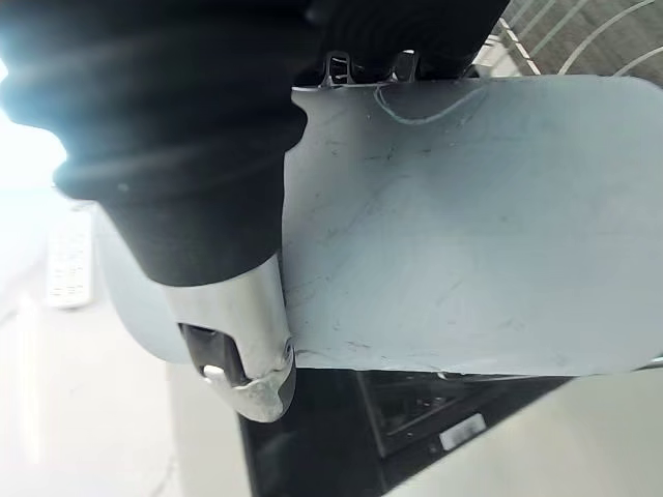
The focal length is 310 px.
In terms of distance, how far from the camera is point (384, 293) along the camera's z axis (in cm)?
7.9

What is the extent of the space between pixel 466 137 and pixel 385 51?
0.092 ft

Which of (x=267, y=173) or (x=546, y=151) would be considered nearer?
(x=267, y=173)

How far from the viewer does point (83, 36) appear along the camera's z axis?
1.52 inches

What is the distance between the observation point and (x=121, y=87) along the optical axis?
41 millimetres

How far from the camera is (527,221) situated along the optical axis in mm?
76

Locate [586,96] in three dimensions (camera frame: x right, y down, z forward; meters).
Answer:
(0.063, -0.039, 0.075)

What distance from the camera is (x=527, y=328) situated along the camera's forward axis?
79 mm

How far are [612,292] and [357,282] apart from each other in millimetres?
63

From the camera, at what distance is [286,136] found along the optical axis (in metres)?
0.054

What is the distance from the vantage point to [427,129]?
0.075m

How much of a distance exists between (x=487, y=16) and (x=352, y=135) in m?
0.037

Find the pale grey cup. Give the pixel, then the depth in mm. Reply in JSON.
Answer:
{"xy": [466, 227], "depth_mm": 76}

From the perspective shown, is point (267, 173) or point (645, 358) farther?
point (645, 358)

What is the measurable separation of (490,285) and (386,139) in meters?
0.044

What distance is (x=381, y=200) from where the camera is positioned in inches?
3.00

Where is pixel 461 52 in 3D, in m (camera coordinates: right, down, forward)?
(0.035, -0.052, 0.078)
